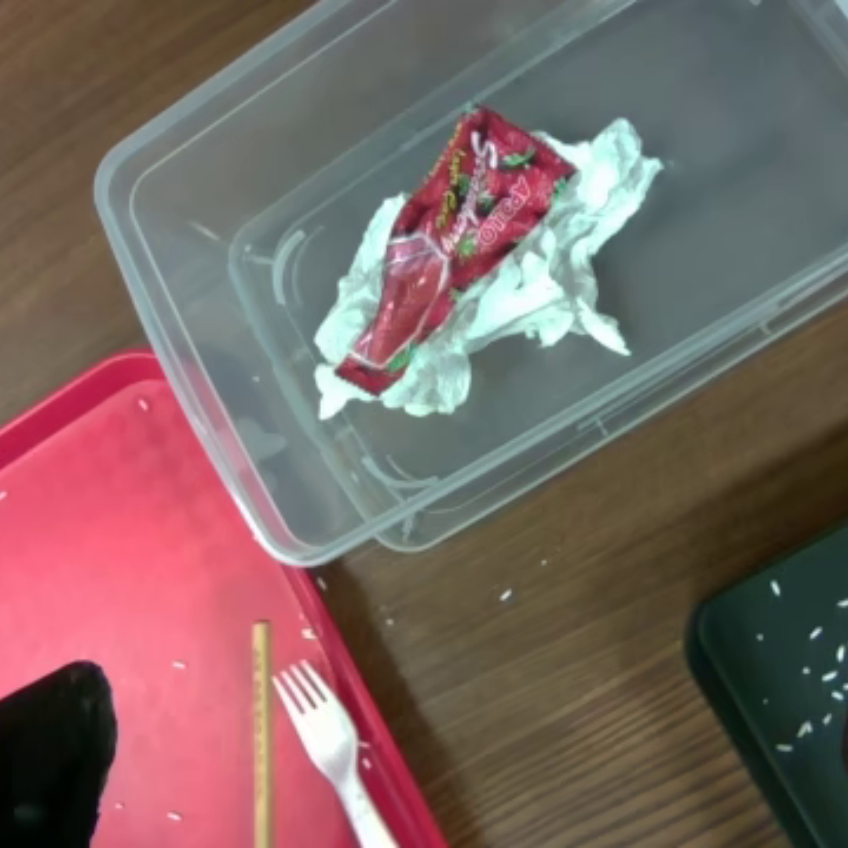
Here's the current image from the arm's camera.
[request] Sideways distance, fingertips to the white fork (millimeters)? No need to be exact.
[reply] left by 74 mm
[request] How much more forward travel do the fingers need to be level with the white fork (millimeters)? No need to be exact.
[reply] 193 mm
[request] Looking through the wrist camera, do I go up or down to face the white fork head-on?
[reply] down
